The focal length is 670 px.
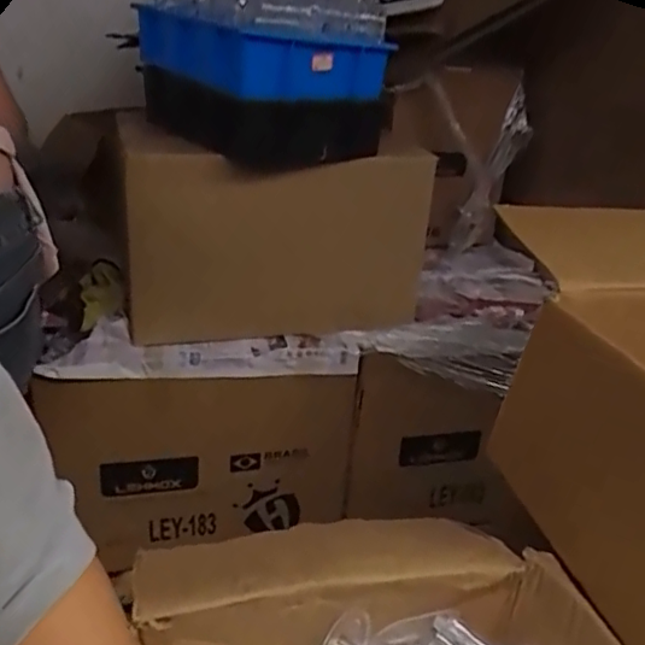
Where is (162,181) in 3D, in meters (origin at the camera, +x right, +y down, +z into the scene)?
(-0.246, -0.216, 1.031)

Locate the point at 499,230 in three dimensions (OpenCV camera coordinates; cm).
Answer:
(43.6, -22.6, 165.5)

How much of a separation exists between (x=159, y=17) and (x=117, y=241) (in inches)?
21.65

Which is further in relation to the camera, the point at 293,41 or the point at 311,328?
the point at 311,328

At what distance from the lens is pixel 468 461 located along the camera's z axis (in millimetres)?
1287

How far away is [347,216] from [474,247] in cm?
77.9

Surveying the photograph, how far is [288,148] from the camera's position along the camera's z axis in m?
1.027

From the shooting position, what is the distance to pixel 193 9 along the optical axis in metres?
1.084

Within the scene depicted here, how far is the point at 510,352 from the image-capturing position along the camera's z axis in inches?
45.99

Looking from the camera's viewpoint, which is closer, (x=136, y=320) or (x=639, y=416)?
(x=639, y=416)

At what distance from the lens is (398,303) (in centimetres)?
115.5

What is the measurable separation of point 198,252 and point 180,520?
0.487 meters

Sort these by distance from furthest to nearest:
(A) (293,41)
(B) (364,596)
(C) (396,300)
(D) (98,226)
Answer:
(D) (98,226) > (C) (396,300) > (A) (293,41) > (B) (364,596)

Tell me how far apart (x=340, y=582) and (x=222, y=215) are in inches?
24.46

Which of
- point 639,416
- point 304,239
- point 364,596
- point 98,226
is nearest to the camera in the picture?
point 639,416

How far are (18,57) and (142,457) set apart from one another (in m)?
1.098

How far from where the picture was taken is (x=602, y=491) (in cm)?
58.6

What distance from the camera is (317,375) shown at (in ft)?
3.719

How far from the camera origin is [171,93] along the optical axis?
1.121 meters

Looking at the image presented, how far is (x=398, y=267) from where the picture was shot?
110.4 cm

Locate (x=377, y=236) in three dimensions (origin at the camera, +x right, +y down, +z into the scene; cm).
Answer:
(8.5, -13.2, 103.6)

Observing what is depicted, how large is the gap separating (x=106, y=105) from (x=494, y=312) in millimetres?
980

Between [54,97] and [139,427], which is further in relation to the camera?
[54,97]
